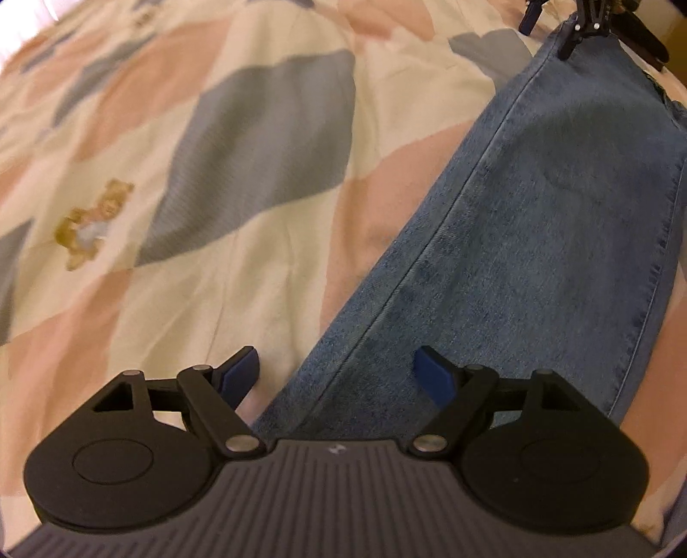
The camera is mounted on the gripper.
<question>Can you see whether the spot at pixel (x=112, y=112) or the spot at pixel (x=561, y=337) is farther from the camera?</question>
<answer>the spot at pixel (x=112, y=112)</answer>
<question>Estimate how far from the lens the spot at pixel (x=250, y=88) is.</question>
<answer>17.5 centimeters</answer>
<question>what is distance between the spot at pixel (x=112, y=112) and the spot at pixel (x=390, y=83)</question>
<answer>20.3 centimeters</answer>
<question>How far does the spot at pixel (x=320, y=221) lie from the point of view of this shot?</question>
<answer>15.6 centimeters</answer>
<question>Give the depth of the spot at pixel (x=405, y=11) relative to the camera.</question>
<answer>22.9 centimeters</answer>
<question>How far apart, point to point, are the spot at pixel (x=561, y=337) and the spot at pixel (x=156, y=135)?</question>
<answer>26.3 centimeters</answer>
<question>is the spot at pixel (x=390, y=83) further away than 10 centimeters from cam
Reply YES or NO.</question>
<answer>YES</answer>
